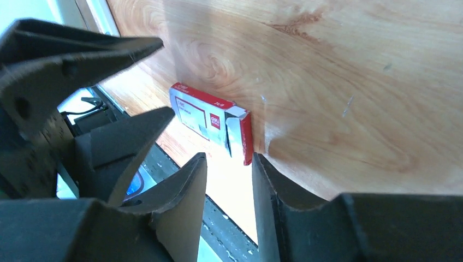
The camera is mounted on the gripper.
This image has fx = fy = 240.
(1) How close are the fingertips to the red-and-white box at (209, 114), distance-wise? Measure in mm.
Solution: roughly 31 mm
